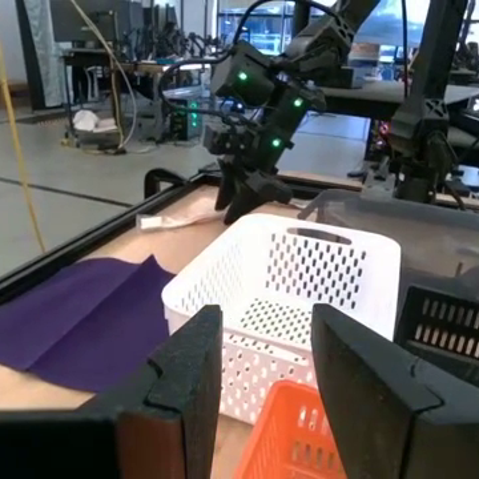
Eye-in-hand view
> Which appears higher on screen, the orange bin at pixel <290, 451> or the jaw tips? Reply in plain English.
The jaw tips are higher in the image.
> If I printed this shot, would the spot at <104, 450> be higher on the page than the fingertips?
No.
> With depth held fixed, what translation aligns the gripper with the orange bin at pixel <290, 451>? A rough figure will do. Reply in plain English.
To aim the arm at the orange bin at pixel <290, 451>, jog it 29 millimeters right and 150 millimeters down.
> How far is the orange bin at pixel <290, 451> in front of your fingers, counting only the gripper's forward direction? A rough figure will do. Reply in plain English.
Only counting the approach direction, the orange bin at pixel <290, 451> is forward of the fingertip plane by 103 millimeters.
